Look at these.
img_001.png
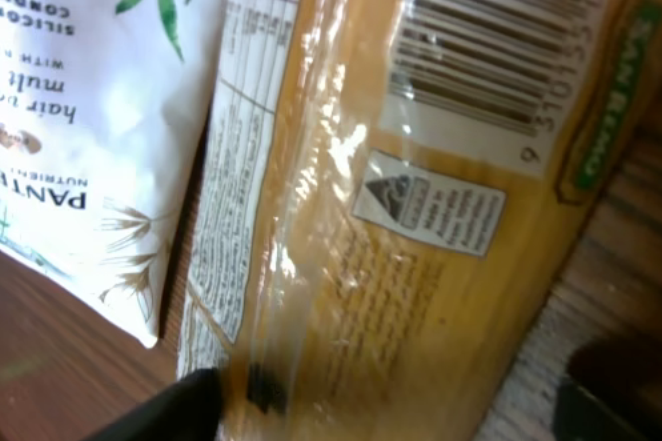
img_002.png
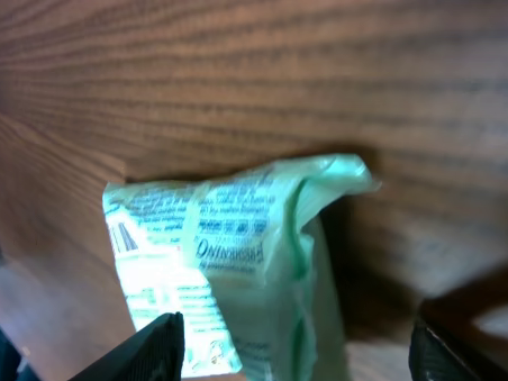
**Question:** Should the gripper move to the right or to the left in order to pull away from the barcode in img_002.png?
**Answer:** right

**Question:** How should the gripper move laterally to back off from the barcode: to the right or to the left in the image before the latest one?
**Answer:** left

